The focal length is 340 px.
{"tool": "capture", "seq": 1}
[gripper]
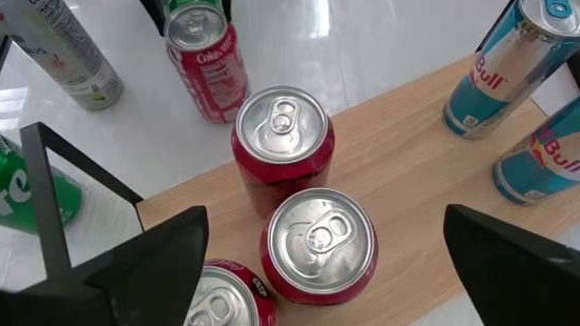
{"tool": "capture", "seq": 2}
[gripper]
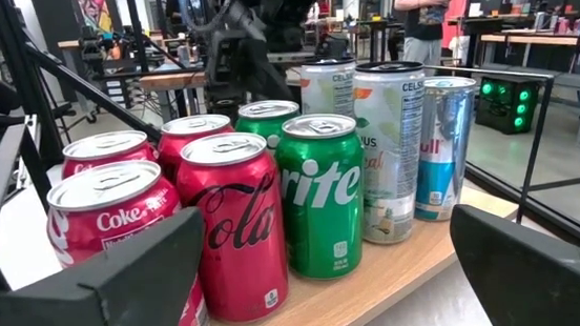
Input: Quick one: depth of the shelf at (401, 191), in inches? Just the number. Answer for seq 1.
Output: 12
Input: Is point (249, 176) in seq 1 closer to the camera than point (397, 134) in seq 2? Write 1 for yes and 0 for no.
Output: 1
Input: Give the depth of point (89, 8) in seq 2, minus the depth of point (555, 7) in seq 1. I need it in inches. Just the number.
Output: 169
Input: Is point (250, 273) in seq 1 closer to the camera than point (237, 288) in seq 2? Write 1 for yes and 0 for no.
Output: 1
